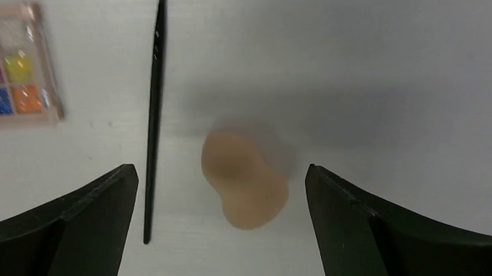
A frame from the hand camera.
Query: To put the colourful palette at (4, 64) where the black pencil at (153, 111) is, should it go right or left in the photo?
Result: right
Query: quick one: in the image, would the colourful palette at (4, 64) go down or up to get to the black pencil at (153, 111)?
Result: down
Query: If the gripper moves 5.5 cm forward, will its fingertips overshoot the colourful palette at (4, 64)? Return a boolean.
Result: False
